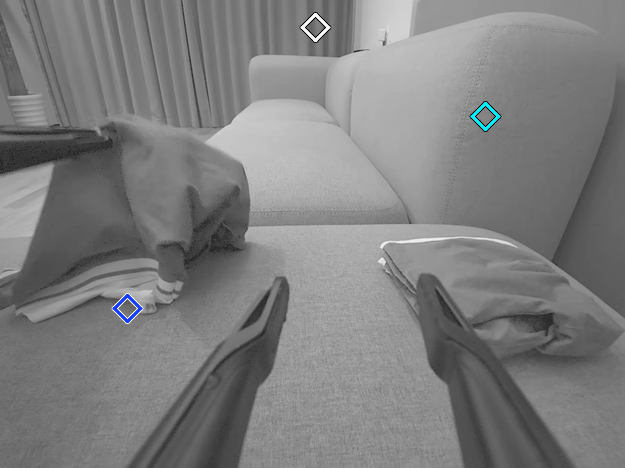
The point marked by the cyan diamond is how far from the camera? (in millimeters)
In this image, the depth of the point marked by the cyan diamond is roughly 512 millimeters.
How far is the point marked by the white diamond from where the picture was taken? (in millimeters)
Measured from the camera, the point marked by the white diamond is 3186 millimeters away.
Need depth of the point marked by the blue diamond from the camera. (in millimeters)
From the viewpoint of this photo, the point marked by the blue diamond is 283 millimeters away.
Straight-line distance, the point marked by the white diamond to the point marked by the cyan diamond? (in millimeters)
As the crow flies, the point marked by the white diamond to the point marked by the cyan diamond is 3213 millimeters.
